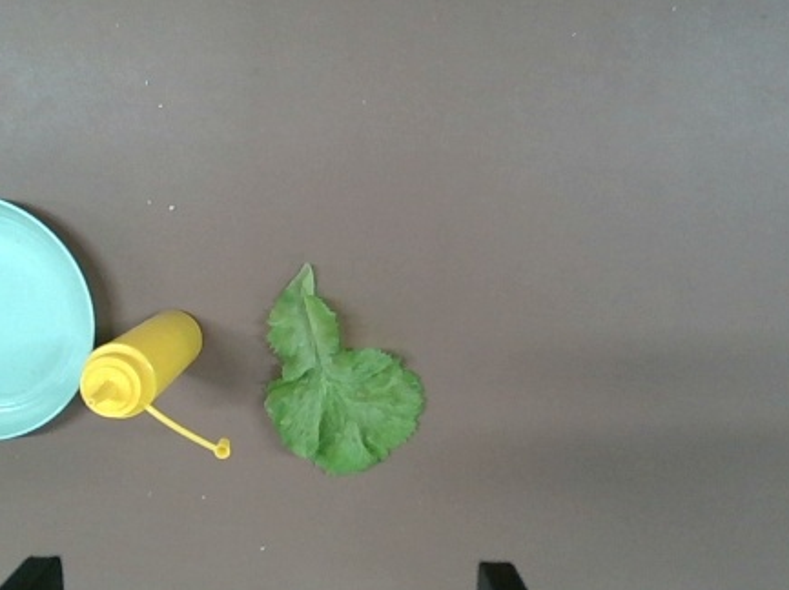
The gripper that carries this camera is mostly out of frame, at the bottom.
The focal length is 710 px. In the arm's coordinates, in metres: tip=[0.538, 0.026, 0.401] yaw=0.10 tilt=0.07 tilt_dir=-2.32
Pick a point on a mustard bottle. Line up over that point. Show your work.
Mustard bottle: pixel (143, 368)
Going straight down, the gripper lands at: (330, 317)
Error right in the picture ≈ -0.111 m
Error up in the picture ≈ -0.010 m
Picture right, in the arm's axes = (cos(yaw), sin(yaw)) = (cos(0.10), sin(0.10)) = (0.995, 0.100)
Picture up, in the arm's axes = (-sin(yaw), cos(yaw)) = (-0.100, 0.995)
Move = error right × picture right + error up × picture up = -0.111 × (0.995, 0.100) + (-0.010) × (-0.100, 0.995) = (-0.109, -0.021) m
Target = tip + move = (0.538, 0.026) + (-0.109, -0.021) = (0.429, 0.005) m
Length of the move = √((-0.109)² + (-0.021)²) = 0.111 m
Lined up before moving (within 0.02 m)? 0.111 ≥ 0.02, so no
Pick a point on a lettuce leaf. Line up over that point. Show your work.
Lettuce leaf: pixel (338, 390)
Going straight down, the gripper lands at: (330, 317)
Error right in the picture ≈ 0.005 m
Error up in the picture ≈ -0.059 m
Picture right, in the arm's axes = (cos(yaw), sin(yaw)) = (cos(0.10), sin(0.10)) = (0.995, 0.100)
Picture up, in the arm's axes = (-sin(yaw), cos(yaw)) = (-0.100, 0.995)
Move = error right × picture right + error up × picture up = 0.005 × (0.995, 0.100) + (-0.059) × (-0.100, 0.995) = (0.011, -0.058) m
Target = tip + move = (0.538, 0.026) + (0.011, -0.058) = (0.549, -0.032) m
Length of the move = √(0.011² + (-0.058)²) = 0.059 m
Lined up before moving (within 0.02 m)? 0.059 ≥ 0.02, so no
